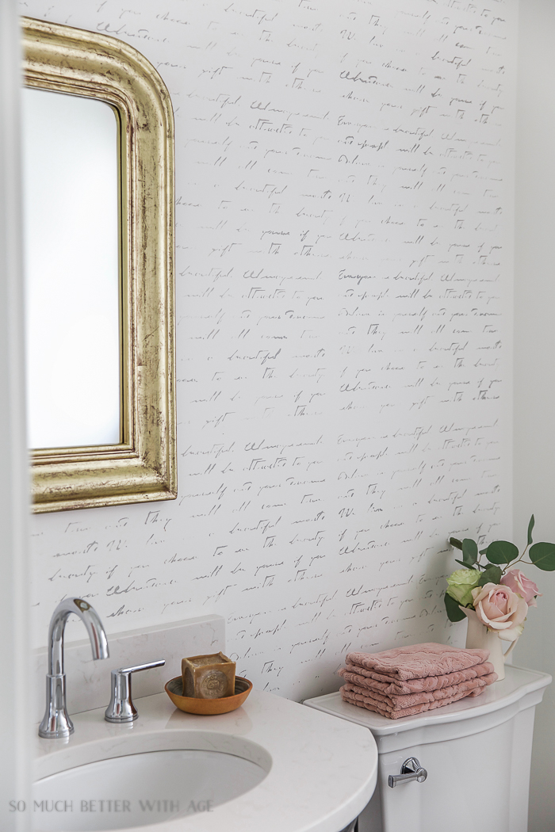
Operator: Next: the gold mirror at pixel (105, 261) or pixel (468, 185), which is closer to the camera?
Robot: gold mirror at pixel (105, 261)
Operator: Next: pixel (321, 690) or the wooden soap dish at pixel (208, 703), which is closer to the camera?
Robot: wooden soap dish at pixel (208, 703)
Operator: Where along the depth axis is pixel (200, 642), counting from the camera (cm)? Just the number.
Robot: 187.9
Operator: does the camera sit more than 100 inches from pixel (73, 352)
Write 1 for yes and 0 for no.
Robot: 0
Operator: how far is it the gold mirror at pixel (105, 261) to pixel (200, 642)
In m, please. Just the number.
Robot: 0.660
